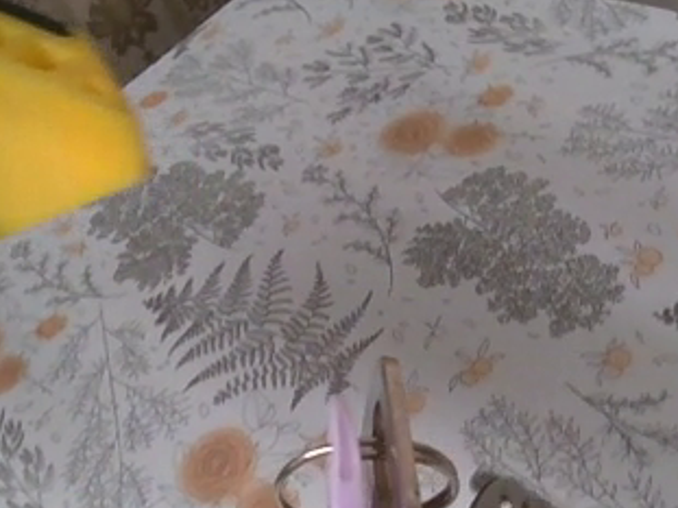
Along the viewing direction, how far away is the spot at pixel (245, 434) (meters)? About 0.415 m.
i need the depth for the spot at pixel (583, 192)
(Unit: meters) About 0.450 m.
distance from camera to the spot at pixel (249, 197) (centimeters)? About 54.6 cm.
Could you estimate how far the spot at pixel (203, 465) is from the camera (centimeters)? About 41.1 cm.
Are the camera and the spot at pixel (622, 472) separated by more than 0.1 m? Yes.
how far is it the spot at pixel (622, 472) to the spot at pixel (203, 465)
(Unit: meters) About 0.196 m.
